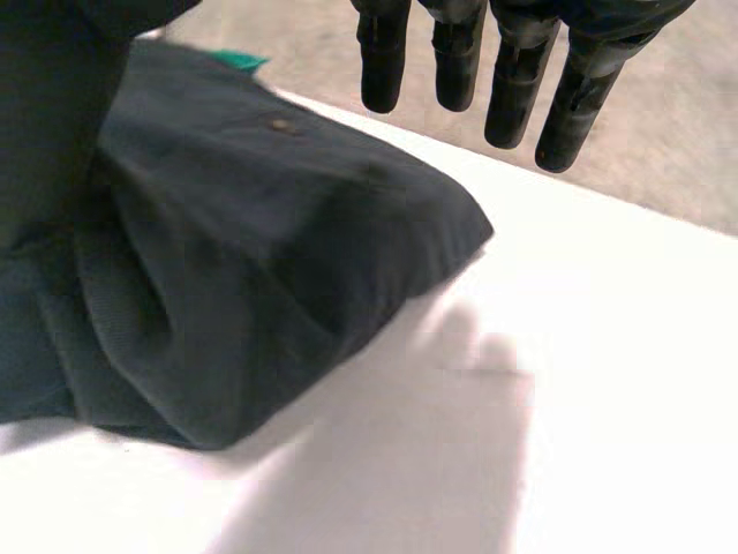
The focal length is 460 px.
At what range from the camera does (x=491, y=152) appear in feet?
2.146

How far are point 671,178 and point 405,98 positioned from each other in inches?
14.77

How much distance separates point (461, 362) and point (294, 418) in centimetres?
7.5

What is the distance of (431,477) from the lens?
14.0 cm

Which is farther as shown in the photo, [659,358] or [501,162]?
[501,162]

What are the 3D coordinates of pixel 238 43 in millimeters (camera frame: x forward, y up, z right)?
(796, 405, -224)

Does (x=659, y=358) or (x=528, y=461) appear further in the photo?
(x=659, y=358)

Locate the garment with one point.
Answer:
(231, 255)

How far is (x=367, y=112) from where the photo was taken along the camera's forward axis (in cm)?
72.3

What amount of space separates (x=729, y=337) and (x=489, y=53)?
0.484 meters

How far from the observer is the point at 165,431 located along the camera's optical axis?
0.417 feet

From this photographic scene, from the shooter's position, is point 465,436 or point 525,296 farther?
point 525,296

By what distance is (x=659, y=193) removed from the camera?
1.884ft

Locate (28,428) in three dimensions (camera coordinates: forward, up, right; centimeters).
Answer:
(12.1, -4.2, -9.1)

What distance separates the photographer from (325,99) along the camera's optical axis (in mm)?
752

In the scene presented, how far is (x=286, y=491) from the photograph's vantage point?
12.6cm

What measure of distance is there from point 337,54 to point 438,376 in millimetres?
667

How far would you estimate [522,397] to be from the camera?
17.7cm
